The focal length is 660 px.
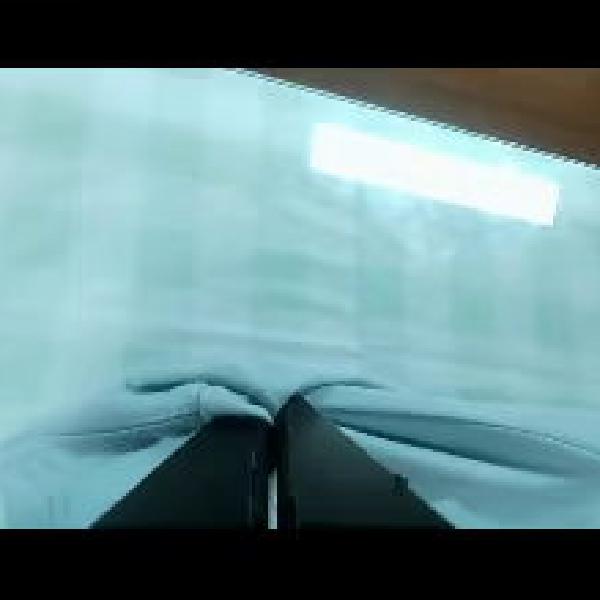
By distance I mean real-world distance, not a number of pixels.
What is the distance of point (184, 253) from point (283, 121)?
13.5 centimetres

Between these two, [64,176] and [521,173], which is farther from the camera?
[521,173]

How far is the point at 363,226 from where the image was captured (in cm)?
48.4

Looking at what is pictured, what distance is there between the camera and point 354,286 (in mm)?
463

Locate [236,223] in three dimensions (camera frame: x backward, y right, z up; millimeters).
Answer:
(-444, -42, 52)

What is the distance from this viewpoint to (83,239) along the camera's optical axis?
0.398 meters

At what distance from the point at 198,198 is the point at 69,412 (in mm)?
164

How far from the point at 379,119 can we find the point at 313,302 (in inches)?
6.79

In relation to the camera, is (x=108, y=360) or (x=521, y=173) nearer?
(x=108, y=360)

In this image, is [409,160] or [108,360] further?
[409,160]

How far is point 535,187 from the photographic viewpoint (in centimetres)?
56.9

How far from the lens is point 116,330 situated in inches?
15.26

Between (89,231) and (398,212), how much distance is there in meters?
0.229

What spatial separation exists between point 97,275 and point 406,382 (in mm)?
216

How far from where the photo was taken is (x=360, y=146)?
0.507 m

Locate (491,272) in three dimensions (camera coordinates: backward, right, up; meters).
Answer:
(-0.517, 0.149, 0.021)

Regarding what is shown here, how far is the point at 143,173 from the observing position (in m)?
0.428

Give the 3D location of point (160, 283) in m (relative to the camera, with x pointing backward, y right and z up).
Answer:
(-0.408, -0.087, 0.010)

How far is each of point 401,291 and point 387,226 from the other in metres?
0.052

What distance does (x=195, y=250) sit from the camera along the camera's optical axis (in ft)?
1.395

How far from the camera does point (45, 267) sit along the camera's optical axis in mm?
384
